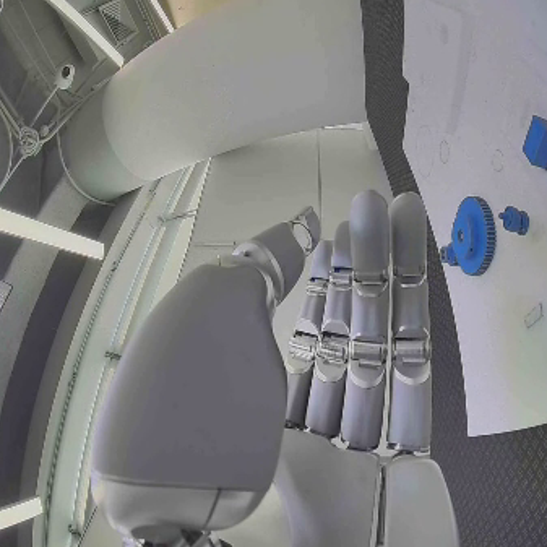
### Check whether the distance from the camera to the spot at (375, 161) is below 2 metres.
Yes

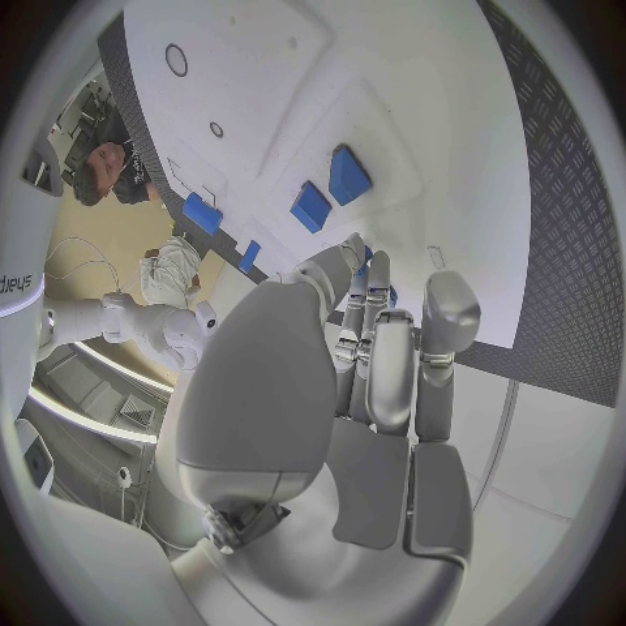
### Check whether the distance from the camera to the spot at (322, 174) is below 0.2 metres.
Yes

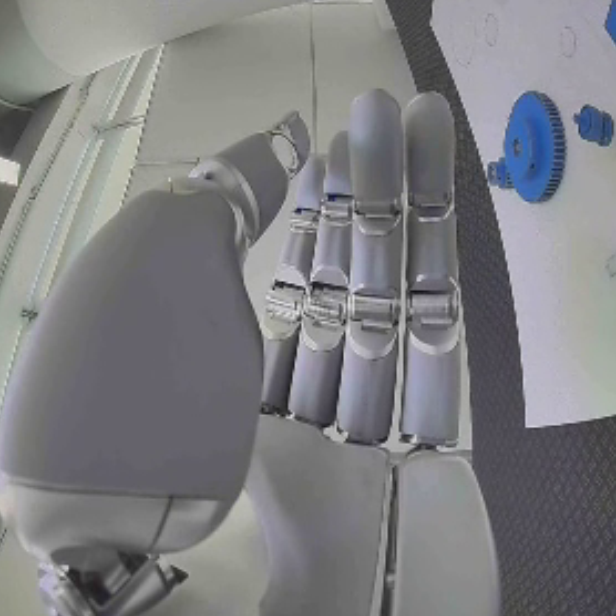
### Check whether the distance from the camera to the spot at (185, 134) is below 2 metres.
Yes

